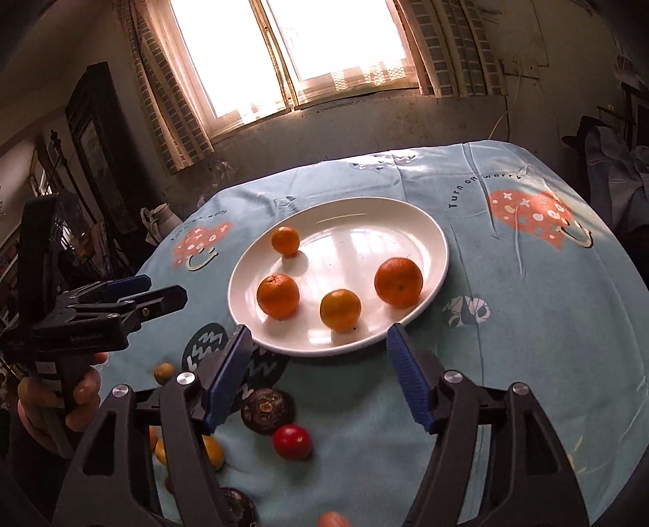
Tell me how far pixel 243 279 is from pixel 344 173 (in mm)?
318

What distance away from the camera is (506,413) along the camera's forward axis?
54 mm

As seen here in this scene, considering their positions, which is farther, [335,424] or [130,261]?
[130,261]

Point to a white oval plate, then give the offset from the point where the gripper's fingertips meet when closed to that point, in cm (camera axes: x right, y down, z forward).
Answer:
[365, 219], offset (6.1, -10.0, 21.6)

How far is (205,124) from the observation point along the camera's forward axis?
3.477 feet

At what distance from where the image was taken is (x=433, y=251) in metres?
0.246

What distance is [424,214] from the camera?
28.2 cm

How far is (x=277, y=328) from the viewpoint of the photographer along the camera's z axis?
9.89 inches

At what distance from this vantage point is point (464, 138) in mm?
836

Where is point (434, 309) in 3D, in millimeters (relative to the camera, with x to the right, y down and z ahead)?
(103, 41, 209)

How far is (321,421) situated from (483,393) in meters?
0.144

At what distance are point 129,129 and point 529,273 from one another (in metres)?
1.931

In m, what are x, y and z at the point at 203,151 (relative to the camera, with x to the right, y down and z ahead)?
(-0.578, -0.556, 1.038)

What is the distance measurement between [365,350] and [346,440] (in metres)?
0.082

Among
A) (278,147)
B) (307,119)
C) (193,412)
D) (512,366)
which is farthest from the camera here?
(278,147)

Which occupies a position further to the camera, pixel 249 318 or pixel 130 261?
pixel 130 261

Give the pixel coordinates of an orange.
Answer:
(398, 281)

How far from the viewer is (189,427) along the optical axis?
0.165 feet

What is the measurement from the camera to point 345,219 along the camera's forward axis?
360 millimetres
